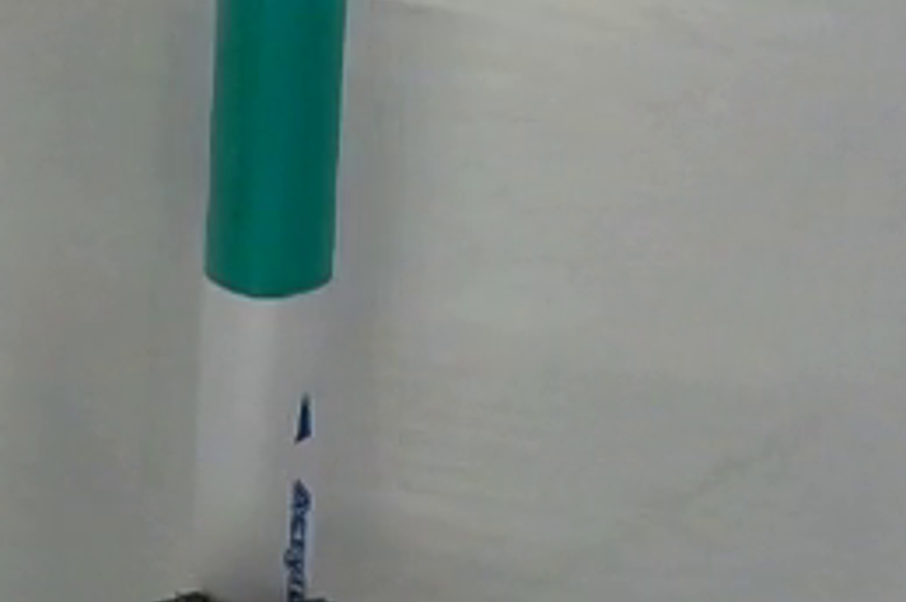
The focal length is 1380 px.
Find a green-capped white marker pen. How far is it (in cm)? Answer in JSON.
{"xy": [281, 19], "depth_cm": 12.4}
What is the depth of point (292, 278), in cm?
13.0
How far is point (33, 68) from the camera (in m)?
0.149
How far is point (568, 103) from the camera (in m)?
0.155
